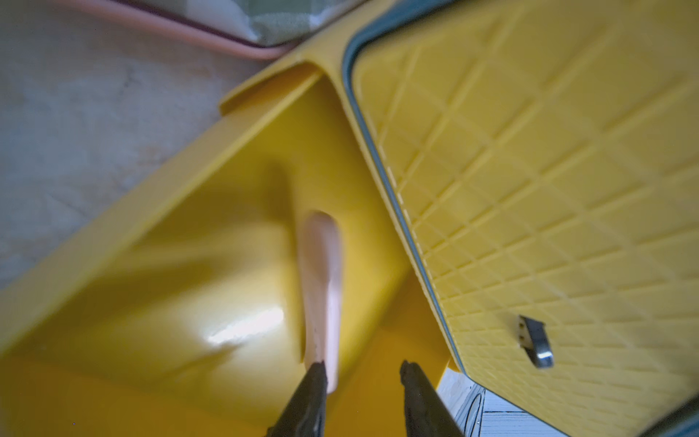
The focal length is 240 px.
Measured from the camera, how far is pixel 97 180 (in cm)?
8.0

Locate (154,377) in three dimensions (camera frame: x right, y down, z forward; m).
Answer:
(-0.083, 0.056, 0.100)

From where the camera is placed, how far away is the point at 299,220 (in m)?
0.13

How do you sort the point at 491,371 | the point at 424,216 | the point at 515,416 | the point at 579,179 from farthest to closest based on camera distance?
the point at 515,416 → the point at 491,371 → the point at 424,216 → the point at 579,179

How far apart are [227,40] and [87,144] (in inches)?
2.20

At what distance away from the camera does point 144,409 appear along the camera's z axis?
0.10m

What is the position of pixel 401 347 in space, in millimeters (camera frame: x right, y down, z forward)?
(35, 87, 196)

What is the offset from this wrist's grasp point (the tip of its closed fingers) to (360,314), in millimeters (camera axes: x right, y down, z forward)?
(3, 11, 96)

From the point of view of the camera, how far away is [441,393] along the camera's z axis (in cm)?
37.4

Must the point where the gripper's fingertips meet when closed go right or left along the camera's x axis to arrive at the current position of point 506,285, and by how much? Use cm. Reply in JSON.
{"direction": "right", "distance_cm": 4.4}

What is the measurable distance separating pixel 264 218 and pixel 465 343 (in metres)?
0.11

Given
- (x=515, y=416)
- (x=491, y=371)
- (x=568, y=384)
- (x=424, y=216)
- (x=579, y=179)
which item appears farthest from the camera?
(x=515, y=416)

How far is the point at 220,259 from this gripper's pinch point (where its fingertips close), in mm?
74

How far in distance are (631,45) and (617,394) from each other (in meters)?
0.10

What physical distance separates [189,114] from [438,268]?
0.11 m

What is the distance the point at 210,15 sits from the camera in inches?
3.22

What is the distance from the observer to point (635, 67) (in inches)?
1.25

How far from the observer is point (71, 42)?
0.07 meters

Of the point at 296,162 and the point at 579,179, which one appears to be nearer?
the point at 579,179

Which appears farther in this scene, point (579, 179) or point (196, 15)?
point (196, 15)

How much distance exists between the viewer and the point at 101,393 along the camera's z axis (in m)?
0.09

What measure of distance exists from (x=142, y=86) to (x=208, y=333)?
0.10m

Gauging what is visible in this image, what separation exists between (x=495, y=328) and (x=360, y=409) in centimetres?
13.5

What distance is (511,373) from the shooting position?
0.381ft

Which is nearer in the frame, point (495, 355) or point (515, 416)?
point (495, 355)

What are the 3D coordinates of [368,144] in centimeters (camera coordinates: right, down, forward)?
(0.3, -2.0, 6.1)

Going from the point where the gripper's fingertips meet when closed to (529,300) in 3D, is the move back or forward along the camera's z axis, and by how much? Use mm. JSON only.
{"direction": "back", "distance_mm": 24}
